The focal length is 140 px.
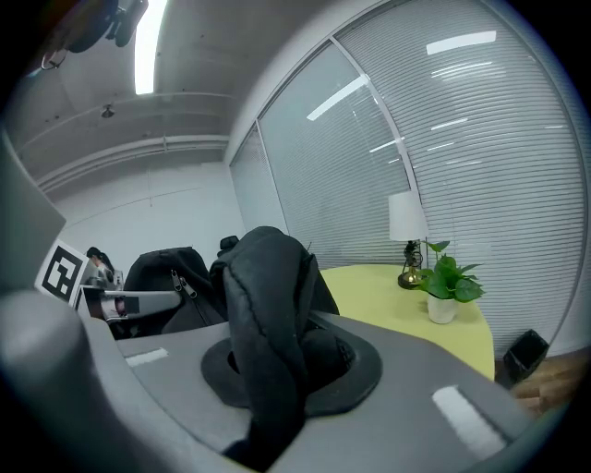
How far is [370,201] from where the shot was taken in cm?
75.9

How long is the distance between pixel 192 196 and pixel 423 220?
2712 mm

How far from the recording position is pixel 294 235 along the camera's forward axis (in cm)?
135.7

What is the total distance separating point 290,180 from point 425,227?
1.06 m

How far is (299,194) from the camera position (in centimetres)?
116.8

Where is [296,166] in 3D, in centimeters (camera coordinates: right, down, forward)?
(1.0, -59.2, 110.1)

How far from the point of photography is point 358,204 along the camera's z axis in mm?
820

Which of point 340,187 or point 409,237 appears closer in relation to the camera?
point 409,237

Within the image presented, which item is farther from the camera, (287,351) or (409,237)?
(409,237)

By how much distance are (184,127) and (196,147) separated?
1.922 feet

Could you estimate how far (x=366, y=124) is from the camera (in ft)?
2.05

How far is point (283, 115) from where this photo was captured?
1035 millimetres

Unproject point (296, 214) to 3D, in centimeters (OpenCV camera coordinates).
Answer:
(1.1, -20.2, 125.4)

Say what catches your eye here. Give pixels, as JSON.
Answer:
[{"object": "folded strap", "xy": [269, 297]}]

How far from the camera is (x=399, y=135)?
1.712 feet

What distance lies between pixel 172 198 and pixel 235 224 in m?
1.16

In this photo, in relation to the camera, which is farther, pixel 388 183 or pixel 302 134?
pixel 302 134

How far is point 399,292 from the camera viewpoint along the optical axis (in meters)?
0.47
